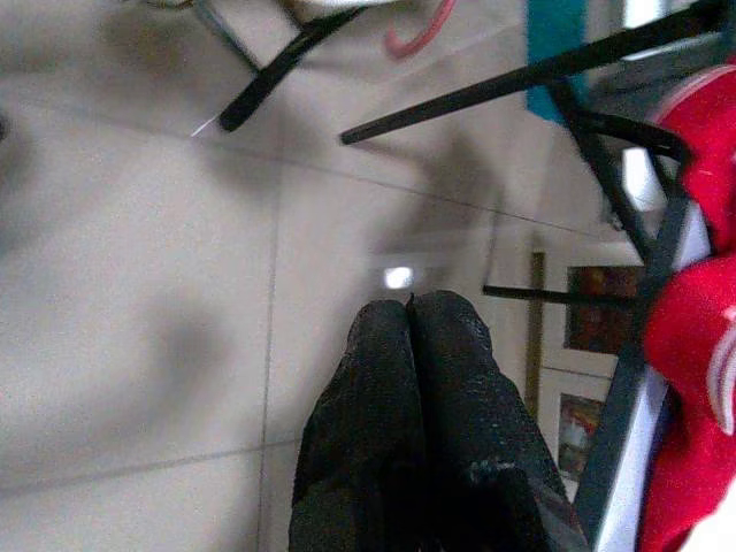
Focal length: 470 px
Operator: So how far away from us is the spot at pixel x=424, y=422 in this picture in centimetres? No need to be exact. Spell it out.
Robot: six centimetres
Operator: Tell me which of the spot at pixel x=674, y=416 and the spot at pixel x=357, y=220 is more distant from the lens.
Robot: the spot at pixel x=357, y=220
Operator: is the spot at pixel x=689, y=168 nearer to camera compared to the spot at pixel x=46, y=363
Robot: yes
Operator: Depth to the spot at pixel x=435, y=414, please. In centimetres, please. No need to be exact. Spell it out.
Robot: six centimetres
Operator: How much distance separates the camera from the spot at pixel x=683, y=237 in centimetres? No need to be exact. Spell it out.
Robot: thirty-one centimetres
